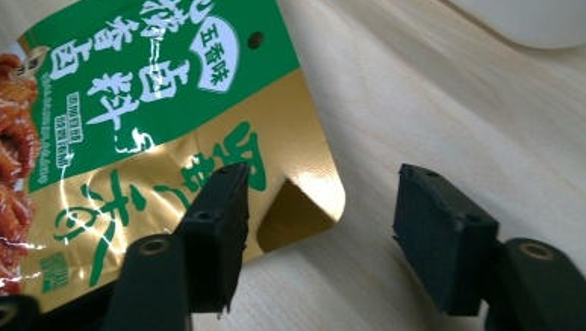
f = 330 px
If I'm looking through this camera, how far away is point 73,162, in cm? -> Depth: 14.7cm.
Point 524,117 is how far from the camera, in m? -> Its depth is about 0.113m.
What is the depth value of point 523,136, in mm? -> Close to 112mm.
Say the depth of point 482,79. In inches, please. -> Roughly 4.7in.
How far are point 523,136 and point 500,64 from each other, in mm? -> Around 28mm, point to point.
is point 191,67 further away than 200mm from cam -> no
